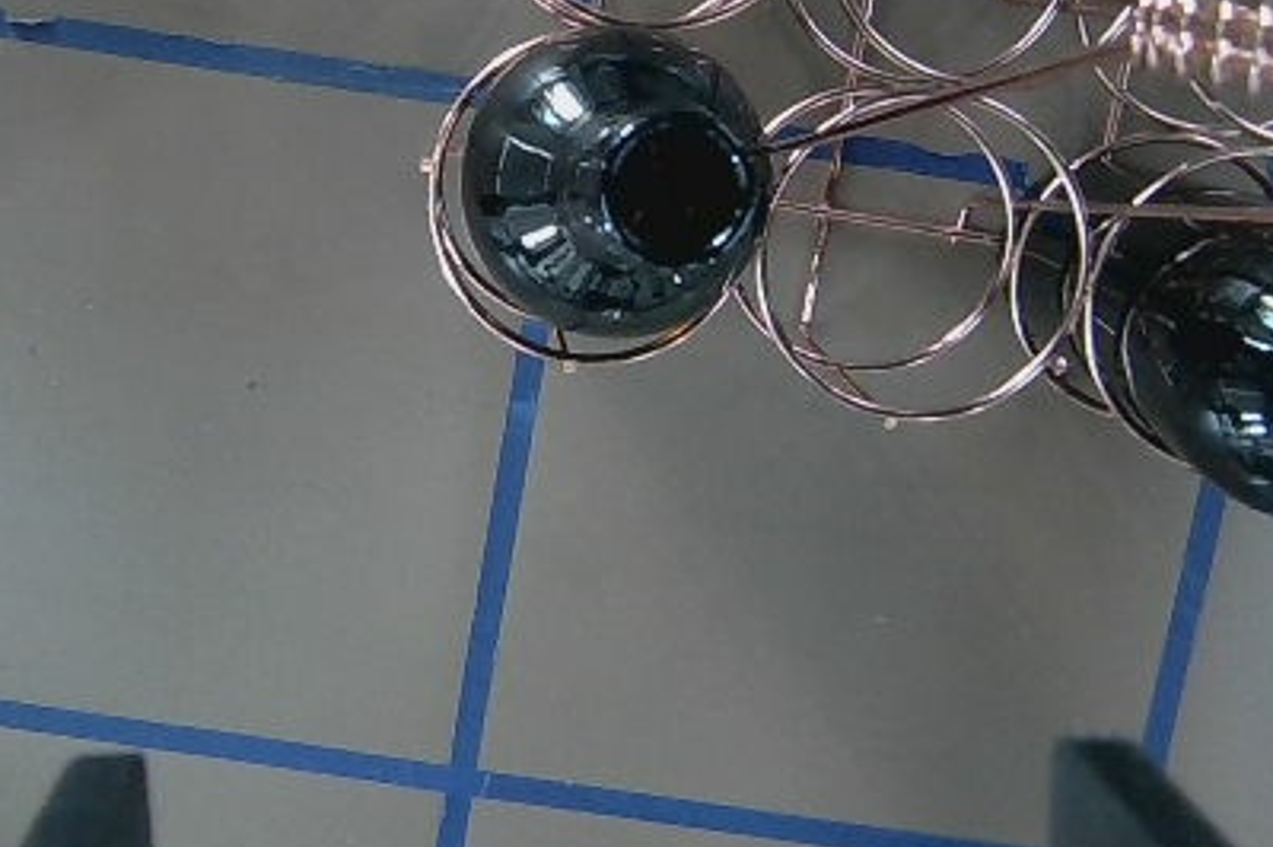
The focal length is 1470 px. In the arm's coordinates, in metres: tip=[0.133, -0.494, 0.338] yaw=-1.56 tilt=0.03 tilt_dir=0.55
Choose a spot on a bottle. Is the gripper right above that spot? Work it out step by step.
Bottle: pixel (612, 167)
Spot straight below the gripper: (537, 339)
Gap right in the picture ~ 0.009 m
Gap up in the picture ~ 0.064 m
Picture right, in the arm's axes = (cos(yaw), sin(yaw)) = (cos(-1.56), sin(-1.56)) = (0.011, -1.000)
Picture up, in the arm's axes = (-sin(yaw), cos(yaw)) = (1.000, 0.011)
Move = gap right * picture right + gap up * picture up = 0.009 * (0.011, -1.000) + 0.064 * (1.000, 0.011) = (0.064, -0.008) m
Target = tip + move = (0.133, -0.494) + (0.064, -0.008) = (0.197, -0.502) m
Distance to move = sqrt(0.064**2 + (-0.008)**2) = 0.064 m
Lined up (within 0.02 m)? 0.064 >= 0.02, so no
